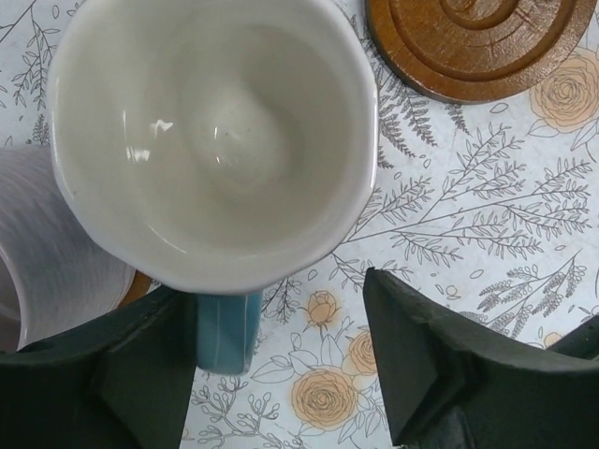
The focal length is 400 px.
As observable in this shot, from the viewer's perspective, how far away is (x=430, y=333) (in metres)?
0.085

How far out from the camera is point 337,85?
0.320ft

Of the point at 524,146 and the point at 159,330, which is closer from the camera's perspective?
the point at 159,330

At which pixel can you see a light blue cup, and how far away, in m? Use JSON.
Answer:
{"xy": [212, 140], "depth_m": 0.114}

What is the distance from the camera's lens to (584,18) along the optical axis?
0.645ft

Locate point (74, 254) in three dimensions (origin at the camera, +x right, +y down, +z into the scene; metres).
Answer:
(-0.090, 0.012, 0.158)

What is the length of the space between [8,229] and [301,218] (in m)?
0.101

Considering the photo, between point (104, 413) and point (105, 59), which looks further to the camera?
point (105, 59)

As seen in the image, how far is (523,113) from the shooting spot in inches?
8.36

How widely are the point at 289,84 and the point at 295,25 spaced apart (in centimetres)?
1.5

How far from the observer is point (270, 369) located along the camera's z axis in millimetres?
235

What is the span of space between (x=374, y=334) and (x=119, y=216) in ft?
0.298

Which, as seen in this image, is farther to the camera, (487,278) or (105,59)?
(487,278)

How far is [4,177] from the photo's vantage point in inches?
5.78

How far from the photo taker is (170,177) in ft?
0.358

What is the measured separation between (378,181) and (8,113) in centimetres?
20.5

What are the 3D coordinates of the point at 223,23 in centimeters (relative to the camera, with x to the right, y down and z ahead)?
(-1.9, -5.0, 9.9)

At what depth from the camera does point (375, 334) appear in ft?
0.449
